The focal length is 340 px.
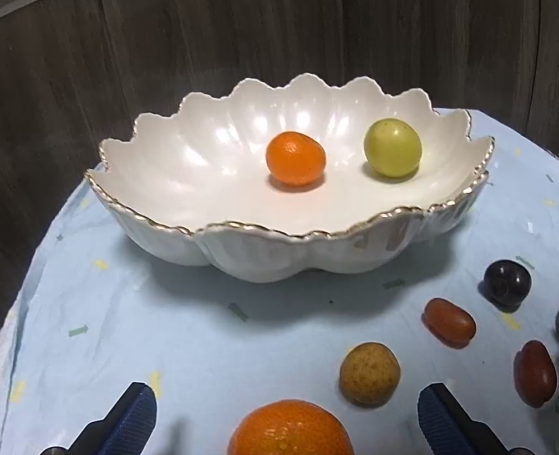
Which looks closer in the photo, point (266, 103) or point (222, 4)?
point (266, 103)

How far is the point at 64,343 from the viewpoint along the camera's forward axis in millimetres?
168

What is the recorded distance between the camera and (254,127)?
0.339m

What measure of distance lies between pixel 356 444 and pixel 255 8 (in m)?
0.594

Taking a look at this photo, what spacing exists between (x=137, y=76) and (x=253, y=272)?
417 mm

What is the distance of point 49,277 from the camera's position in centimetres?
21.8

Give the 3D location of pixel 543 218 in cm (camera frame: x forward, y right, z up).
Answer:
(22.6, 22.1, 1.9)

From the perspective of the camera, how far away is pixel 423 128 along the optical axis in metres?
0.273

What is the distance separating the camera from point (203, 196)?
0.901 feet

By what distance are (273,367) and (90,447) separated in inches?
3.92

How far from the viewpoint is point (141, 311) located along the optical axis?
185 millimetres

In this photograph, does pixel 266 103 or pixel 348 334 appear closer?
pixel 348 334

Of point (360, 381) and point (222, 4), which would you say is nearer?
point (360, 381)

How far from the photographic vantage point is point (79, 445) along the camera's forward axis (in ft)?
0.202

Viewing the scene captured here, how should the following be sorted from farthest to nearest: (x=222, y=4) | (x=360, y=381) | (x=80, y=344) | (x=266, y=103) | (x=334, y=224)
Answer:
(x=222, y=4), (x=266, y=103), (x=334, y=224), (x=80, y=344), (x=360, y=381)

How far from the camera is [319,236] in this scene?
0.133 m

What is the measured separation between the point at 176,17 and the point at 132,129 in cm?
18.1

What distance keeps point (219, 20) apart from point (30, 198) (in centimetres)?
38.2

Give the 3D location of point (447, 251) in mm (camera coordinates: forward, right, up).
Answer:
(205, 110, -12)

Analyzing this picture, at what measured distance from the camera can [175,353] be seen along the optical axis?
16.0cm

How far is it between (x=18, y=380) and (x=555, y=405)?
0.296m

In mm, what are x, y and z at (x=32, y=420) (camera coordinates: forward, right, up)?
(125, -135, -94)

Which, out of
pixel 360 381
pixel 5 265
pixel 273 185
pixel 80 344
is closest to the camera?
pixel 360 381
